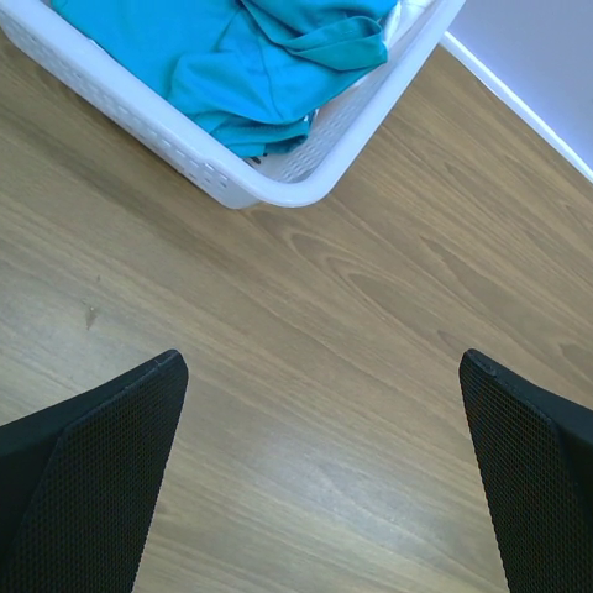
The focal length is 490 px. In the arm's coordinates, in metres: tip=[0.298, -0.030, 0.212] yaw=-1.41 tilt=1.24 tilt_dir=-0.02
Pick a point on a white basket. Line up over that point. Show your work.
White basket: pixel (314, 169)
Going straight down, the gripper lands at: (191, 415)
Gap right in the image: about 0.040 m
Gap up in the image: about 0.137 m
Image right, in the arm's axes = (cos(yaw), sin(yaw)) = (cos(-1.41), sin(-1.41)) = (0.160, -0.987)
Image up, in the arm's axes = (-sin(yaw), cos(yaw)) = (0.987, 0.160)
Move = gap right * image right + gap up * image up = 0.040 * (0.160, -0.987) + 0.137 * (0.987, 0.160) = (0.142, -0.018) m
New position = tip + move = (0.298, -0.030) + (0.142, -0.018) = (0.440, -0.048) m
Length of the move = sqrt(0.142^2 + (-0.018)^2) = 0.143 m
Lined up already (within 0.02 m)? 0.143 >= 0.02, so no
